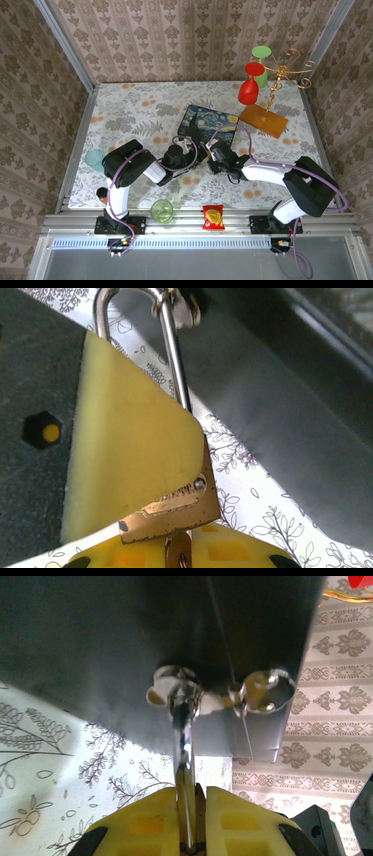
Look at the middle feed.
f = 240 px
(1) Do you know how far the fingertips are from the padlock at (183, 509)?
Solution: About 1.3 inches straight-line.
